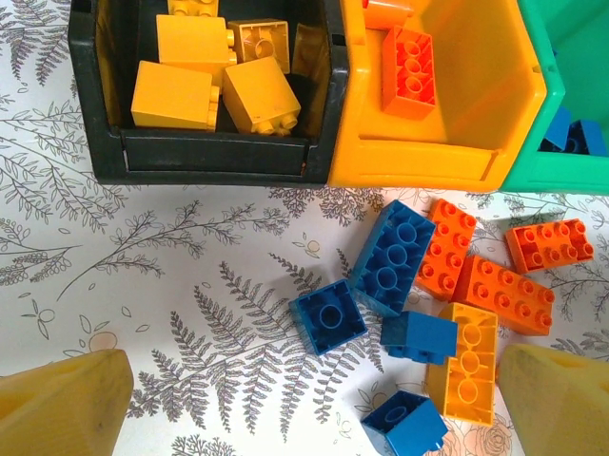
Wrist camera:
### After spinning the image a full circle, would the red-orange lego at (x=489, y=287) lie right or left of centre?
Right

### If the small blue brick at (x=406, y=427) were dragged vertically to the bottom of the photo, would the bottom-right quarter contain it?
Yes

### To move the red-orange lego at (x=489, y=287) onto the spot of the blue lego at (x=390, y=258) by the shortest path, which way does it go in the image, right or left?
Left

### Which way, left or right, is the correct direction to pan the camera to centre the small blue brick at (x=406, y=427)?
Right

